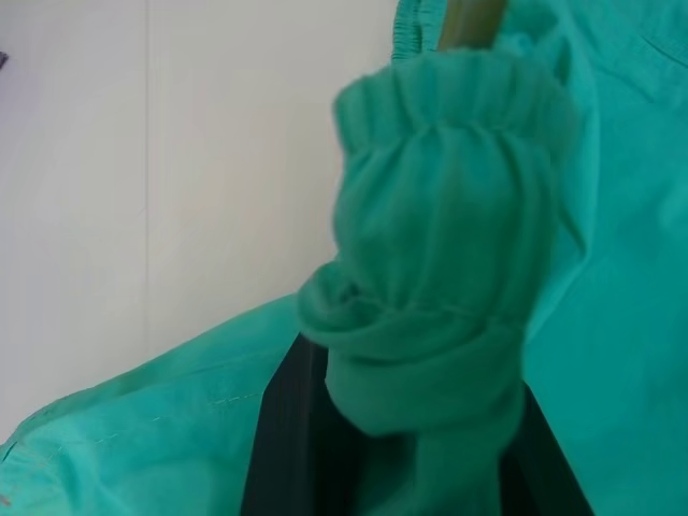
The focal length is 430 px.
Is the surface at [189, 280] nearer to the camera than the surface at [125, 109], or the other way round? the surface at [189, 280]
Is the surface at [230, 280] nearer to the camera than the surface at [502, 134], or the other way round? the surface at [502, 134]
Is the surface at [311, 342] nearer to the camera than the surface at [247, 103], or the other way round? the surface at [311, 342]
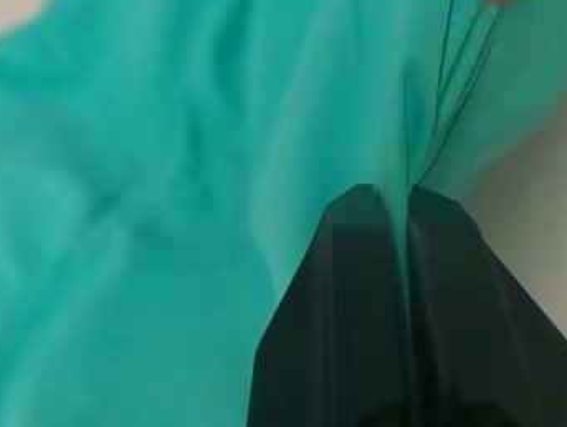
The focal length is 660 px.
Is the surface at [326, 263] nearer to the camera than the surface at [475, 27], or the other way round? the surface at [326, 263]
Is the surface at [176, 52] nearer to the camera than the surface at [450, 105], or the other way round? the surface at [450, 105]
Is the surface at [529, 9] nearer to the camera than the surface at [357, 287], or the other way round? the surface at [357, 287]
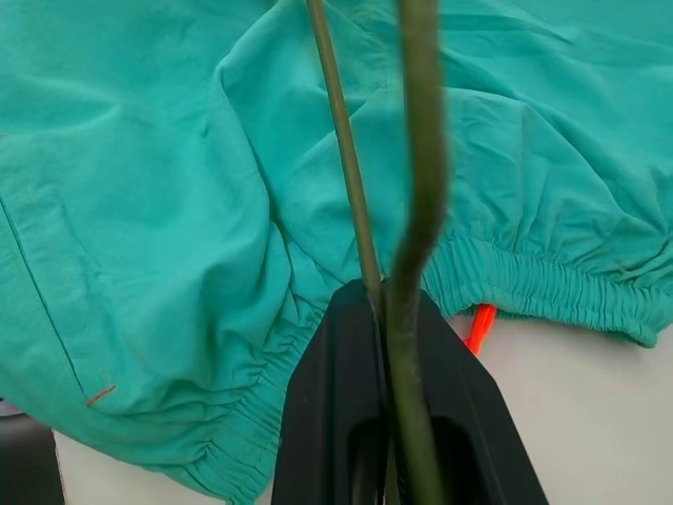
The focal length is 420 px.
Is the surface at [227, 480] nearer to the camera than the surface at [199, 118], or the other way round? the surface at [227, 480]
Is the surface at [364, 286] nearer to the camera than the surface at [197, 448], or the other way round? the surface at [364, 286]
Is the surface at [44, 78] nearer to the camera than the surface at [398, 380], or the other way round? the surface at [398, 380]
